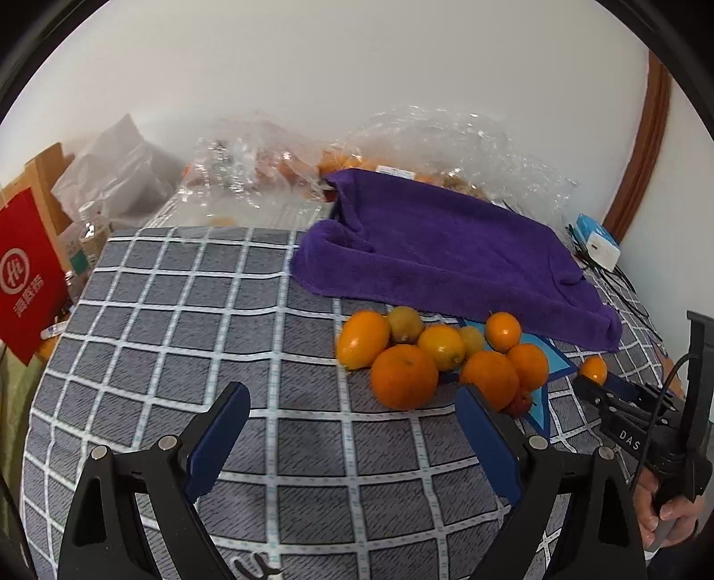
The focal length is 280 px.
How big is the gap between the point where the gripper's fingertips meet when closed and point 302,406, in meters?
0.041

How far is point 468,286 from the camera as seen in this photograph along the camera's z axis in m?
0.201

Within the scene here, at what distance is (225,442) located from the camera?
80 mm

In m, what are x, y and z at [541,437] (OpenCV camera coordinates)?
(0.060, 0.041, 0.065)

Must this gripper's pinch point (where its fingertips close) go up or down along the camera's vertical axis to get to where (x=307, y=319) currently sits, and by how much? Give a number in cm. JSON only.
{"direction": "up", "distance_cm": 2.8}

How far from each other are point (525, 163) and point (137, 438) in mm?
599

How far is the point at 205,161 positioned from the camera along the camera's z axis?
256 mm

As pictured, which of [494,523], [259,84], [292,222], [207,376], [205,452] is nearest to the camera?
[205,452]

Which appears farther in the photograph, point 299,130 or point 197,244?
point 299,130

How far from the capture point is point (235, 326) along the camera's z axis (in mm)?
182

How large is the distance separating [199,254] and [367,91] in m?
0.380

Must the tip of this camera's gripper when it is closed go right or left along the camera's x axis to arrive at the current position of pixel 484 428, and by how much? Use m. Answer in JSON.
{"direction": "right", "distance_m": 0.045}

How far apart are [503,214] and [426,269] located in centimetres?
24.4

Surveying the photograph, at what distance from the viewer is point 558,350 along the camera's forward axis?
0.697ft

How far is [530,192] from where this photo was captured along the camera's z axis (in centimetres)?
39.0

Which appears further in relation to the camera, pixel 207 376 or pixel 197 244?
pixel 197 244

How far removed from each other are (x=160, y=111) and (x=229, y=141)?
278mm

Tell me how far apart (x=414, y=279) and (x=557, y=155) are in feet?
1.746

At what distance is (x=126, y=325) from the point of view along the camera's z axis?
160 mm

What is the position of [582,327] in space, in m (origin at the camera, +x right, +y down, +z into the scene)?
(0.236, 0.019, 0.208)

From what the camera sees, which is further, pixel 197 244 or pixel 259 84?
pixel 259 84

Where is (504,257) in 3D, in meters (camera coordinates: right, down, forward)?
(0.187, -0.064, 0.297)

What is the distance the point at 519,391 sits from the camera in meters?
0.157

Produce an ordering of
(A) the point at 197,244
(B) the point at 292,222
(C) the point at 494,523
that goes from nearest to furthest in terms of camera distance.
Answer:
(C) the point at 494,523
(A) the point at 197,244
(B) the point at 292,222

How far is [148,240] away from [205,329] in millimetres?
133

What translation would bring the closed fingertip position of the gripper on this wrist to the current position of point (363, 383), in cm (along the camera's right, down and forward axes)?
(0.7, 1.2, 3.8)

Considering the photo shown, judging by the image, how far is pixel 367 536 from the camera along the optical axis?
10.1cm
